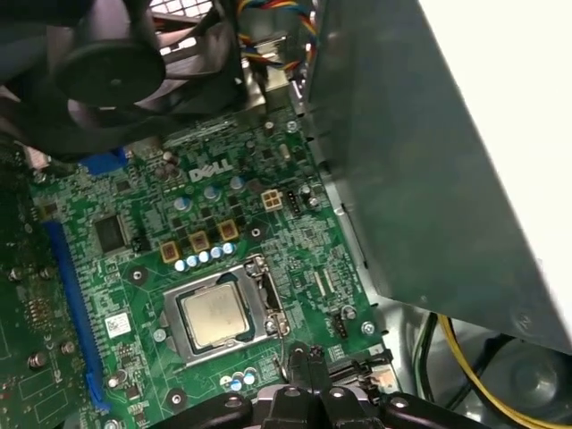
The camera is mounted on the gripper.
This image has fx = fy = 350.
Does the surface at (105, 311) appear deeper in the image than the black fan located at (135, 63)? Yes.
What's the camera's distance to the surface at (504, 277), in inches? Approximately 3.4 inches.
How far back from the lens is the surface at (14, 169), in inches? It's about 7.6 inches away.
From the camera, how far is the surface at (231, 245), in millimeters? It's roughly 207 millimeters from the lens.
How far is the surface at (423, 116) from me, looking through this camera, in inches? 3.9 inches from the camera.
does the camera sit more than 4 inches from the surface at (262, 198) Yes.
